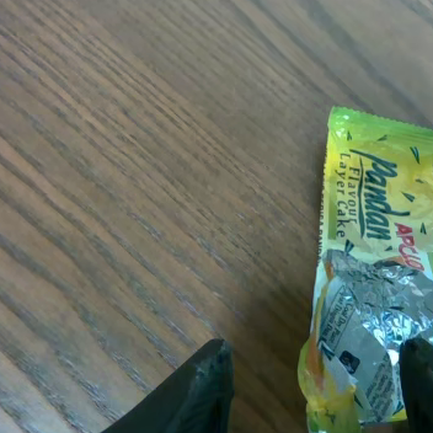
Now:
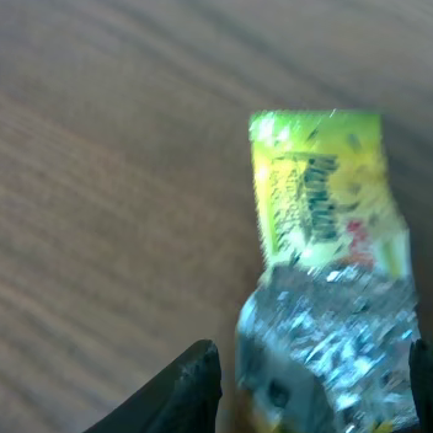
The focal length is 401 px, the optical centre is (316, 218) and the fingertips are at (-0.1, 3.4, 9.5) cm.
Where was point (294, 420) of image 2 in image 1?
[359, 386]
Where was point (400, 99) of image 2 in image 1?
out of view
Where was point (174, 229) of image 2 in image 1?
[240, 192]
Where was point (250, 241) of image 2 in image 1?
[307, 221]
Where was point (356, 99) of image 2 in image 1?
[424, 114]
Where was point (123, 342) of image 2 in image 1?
[181, 286]
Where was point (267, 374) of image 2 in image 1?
[340, 346]
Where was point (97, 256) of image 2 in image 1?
[167, 200]
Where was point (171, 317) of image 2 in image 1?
[227, 273]
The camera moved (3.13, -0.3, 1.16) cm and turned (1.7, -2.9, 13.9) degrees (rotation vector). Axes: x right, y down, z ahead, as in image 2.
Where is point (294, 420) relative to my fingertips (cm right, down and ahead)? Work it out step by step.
Same point in image 1: (359, 386)
Lens distortion: small
Corrected for the turn = (359, 386) rotated by (-1.7, 2.9, -13.9) degrees = (422, 384)
Disparity in x = 422 - 294 = 128 px
Pixels from centre = 422 - 316 = 106 px
Depth = (focal length * move right - pixels from centre * move ahead) / disparity = (401 * 3.13 - 106 * 1.16) / 128 = (1255.13 - 122.96) / 128 = 1132.17 / 128 = 8.8 cm
Right of the camera = (x - centre x) * depth / focal length = (294 - 316) * 8.8 / 401 = -0.5 cm
Down from the camera = (y - centre y) * depth / focal length = (420 - 218) * 8.8 / 401 = 4.4 cm
From the fingertips = (right, down, depth) - fingertips = (-0.5, 4.4, 8.8) - (-0.1, 3.4, 9.5) = (-0.4, 1.0, -0.7) cm
Between the fingers? yes
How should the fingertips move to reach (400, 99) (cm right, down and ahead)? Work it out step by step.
Same point in image 1: out of view, so can't triangulate
Depth ≈ 19.3 cm
Right of the camera = (x - centre x) * depth / focal length = (400 - 316) * 19.3 / 401 = 4.0 cm
Down from the camera = (y - centre y) * depth / focal length = (99 - 218) * 19.3 / 401 = -5.7 cm
From the fingertips = (right, down, depth) - fingertips = (4.0, -5.7, 19.3) - (-0.1, 3.4, 9.5) = (4.1, -9.1, 9.8) cm
Between the fingers? no
